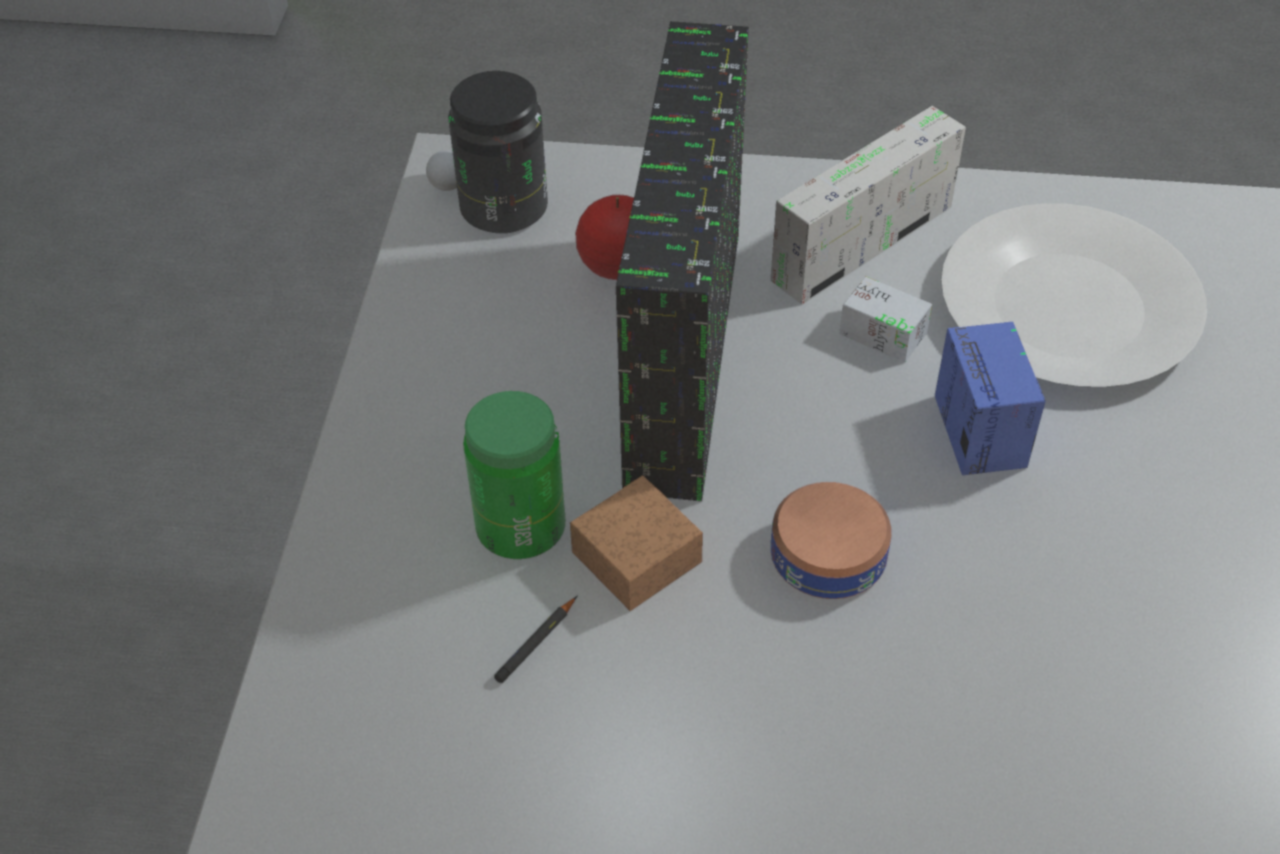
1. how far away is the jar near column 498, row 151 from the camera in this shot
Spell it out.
one hundred thirty-two centimetres
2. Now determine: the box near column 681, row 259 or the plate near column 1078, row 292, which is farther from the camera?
the plate
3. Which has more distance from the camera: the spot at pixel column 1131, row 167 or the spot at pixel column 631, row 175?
the spot at pixel column 1131, row 167
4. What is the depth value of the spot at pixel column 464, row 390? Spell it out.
one hundred twenty-seven centimetres
